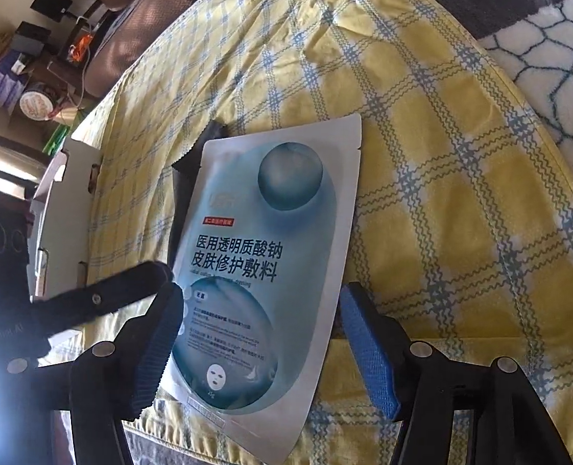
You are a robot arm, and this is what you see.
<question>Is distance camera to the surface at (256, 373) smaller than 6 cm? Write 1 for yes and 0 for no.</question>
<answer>0</answer>
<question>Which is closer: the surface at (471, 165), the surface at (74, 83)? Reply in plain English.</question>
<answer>Of the surface at (471, 165) and the surface at (74, 83), the shallower in depth is the surface at (471, 165).</answer>
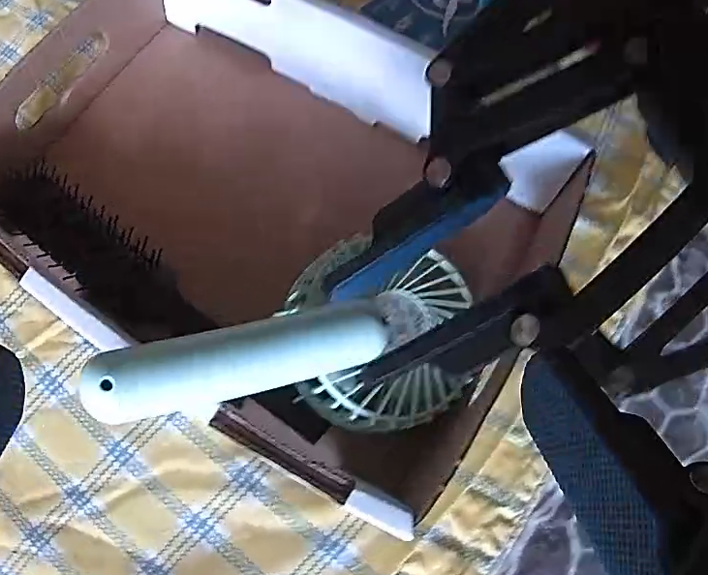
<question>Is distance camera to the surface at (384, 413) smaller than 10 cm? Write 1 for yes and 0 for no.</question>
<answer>0</answer>
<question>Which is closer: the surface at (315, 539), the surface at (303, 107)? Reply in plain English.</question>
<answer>Of the surface at (315, 539) and the surface at (303, 107), the shallower in depth is the surface at (315, 539).</answer>
